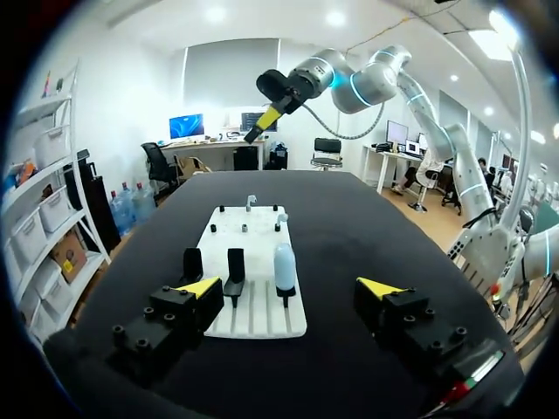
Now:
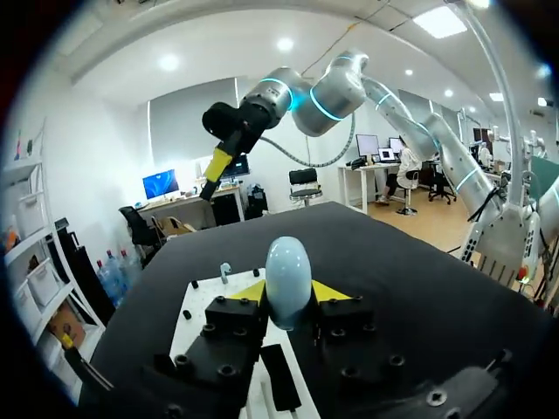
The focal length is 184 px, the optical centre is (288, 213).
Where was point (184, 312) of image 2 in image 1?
[211, 225]
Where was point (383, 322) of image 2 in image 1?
[365, 263]
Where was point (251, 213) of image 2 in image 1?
[270, 168]
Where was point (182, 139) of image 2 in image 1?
[217, 87]
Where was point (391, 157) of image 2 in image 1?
[416, 152]
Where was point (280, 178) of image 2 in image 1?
[306, 142]
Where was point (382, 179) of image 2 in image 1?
[402, 169]
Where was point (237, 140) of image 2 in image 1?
[286, 104]
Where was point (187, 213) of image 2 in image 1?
[207, 157]
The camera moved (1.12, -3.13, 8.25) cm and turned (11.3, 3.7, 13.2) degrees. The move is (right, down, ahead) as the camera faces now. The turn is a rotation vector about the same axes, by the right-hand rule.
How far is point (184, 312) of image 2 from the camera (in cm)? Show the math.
Match in image 1: (211, 225)
Lens distortion: too large to triangulate
Depth ≈ 21.5 cm
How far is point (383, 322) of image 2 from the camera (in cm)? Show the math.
Match in image 1: (365, 263)
Lens distortion: too large to triangulate
Depth ≈ 17.6 cm
